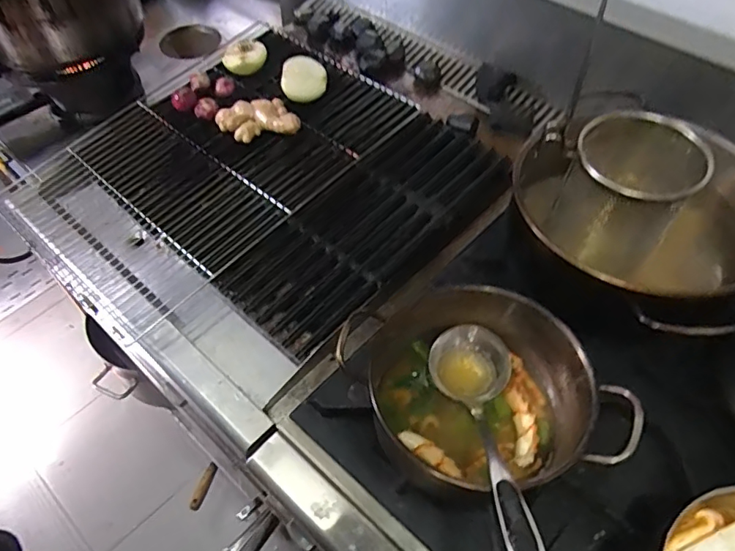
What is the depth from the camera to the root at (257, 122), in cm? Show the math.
Edges: (219, 129), (296, 114)
Real size across the view ≈ 12.8 cm
Size in the image = √((296 - 219)² + (129 - 114)²) = 78 px
Focal length ≈ 510 px
Distance from the camera = focal length × real size / size in the image = 510 × 12.8 / 78 = 83.7 cm
